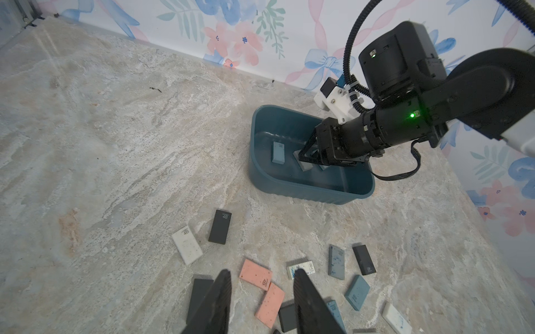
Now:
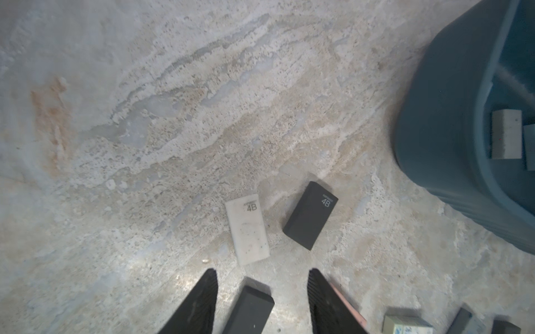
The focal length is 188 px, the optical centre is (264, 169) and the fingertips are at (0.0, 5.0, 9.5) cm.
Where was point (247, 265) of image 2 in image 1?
[192, 266]
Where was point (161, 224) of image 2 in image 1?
[137, 261]
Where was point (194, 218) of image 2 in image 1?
[155, 252]
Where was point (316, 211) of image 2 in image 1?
[221, 223]
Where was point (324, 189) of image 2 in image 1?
[223, 211]
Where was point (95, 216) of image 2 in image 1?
[97, 270]
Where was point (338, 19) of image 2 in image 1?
[207, 143]
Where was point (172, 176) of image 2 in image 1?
[139, 234]
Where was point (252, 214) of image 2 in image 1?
[187, 235]
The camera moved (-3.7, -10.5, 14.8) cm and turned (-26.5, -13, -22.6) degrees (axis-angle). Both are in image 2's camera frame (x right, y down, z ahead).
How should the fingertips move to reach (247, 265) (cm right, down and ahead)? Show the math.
Match in image 1: (192, 266)
Lens distortion: small
Without the rotation = (192, 266) rotated by (26.5, 13, 22.6) degrees = (230, 149)
Disparity in y = 149 - 265 = -116 px
Pixels from centre = 149 - 169 = -20 px
Depth = (focal length · move down - pixels from centre · move ahead) / disparity = (188 · (-10.5) - (-20) · 14.8) / (-116) = (-1974 - (-296)) / (-116) = -1678 / (-116) = 14.5 cm
Right of the camera ≈ -1.3 cm
Down from the camera ≈ 6.9 cm
Offset = (right, down, depth) - fingertips = (-1.3, 6.9, 14.5) - (0.0, 5.0, 9.5) = (-1.3, 1.9, 5.0) cm
Would the fingertips close on that exact spot? no
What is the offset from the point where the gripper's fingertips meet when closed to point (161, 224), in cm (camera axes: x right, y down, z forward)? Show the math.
Match in image 1: (137, 261)
Lens distortion: small
Without the rotation = (137, 261) rotated by (26.5, 13, 22.6) degrees = (191, 127)
Disparity in y = 127 - 224 = -97 px
Pixels from centre = 127 - 169 = -42 px
Depth = (focal length · move down - pixels from centre · move ahead) / disparity = (188 · (-10.5) - (-42) · 14.8) / (-97) = (-1974 - (-621.6)) / (-97) = -1352.4 / (-97) = 13.9 cm
Right of the camera ≈ -7.6 cm
Down from the camera ≈ 3.8 cm
Offset = (right, down, depth) - fingertips = (-7.6, 3.8, 13.9) - (0.0, 5.0, 9.5) = (-7.6, -1.2, 4.4) cm
Would the fingertips close on that exact spot? no
